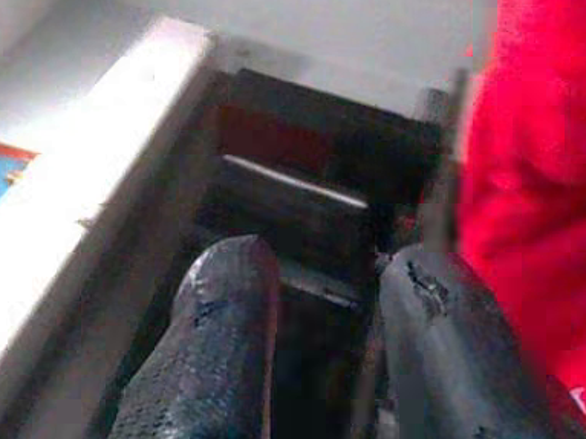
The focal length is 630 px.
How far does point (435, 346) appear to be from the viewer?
73 millimetres

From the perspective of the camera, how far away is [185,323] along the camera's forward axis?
0.226 ft

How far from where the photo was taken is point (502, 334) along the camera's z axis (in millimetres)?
65

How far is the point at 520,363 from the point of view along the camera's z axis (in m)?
0.061

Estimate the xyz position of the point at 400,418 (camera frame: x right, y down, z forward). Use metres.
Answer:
(0.013, 0.024, 0.074)

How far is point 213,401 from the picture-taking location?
0.061 metres

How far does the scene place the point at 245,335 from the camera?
6.9 cm

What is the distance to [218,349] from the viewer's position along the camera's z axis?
2.59 inches

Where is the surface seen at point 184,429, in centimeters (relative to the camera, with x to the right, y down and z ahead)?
(-1.0, 2.0, 5.8)

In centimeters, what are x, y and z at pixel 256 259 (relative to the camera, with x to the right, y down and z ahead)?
(-0.5, 0.5, 8.0)

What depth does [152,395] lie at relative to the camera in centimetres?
6.1

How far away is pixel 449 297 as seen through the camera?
0.247ft
